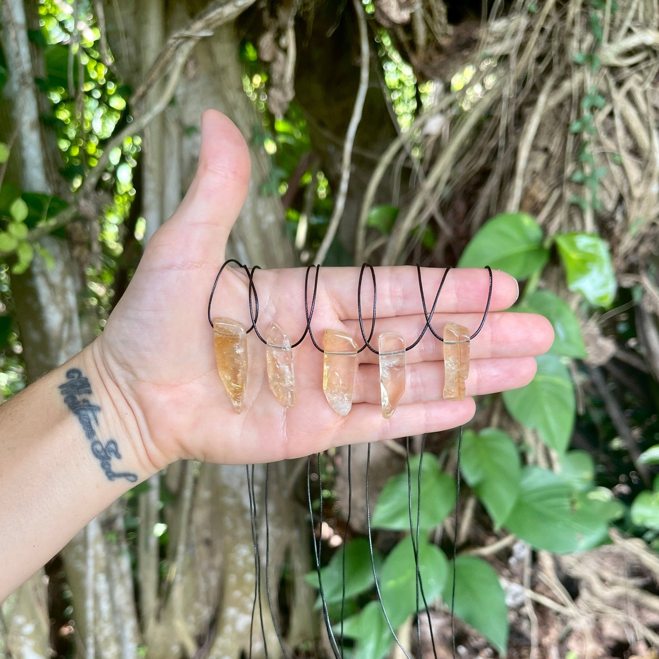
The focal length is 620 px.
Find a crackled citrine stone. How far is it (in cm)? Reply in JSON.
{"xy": [232, 358], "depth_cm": 24.6}
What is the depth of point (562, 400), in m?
0.293
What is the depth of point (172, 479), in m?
0.352
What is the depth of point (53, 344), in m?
0.317
